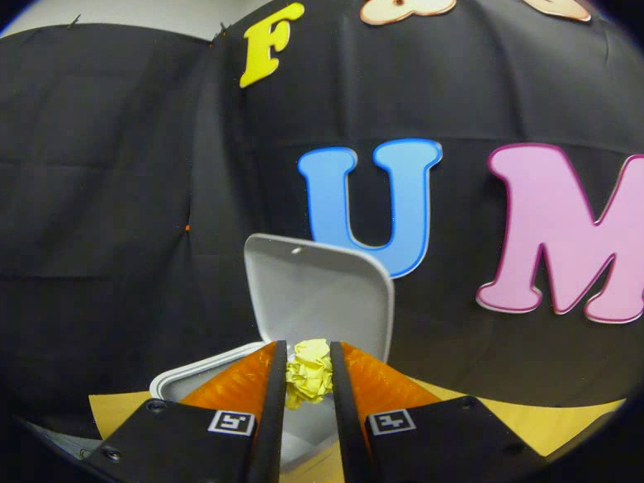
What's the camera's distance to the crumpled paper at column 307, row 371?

roughly 12.9 cm

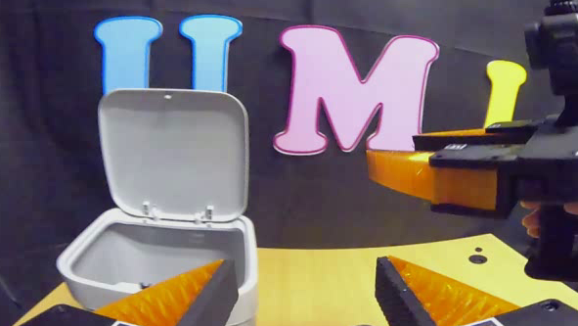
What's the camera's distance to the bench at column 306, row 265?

roughly 74.0 cm

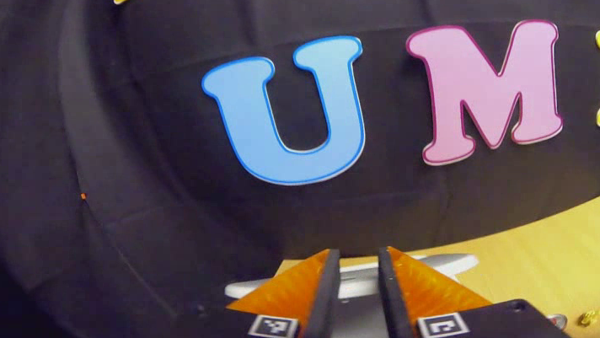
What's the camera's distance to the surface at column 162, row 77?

roughly 55.1 cm

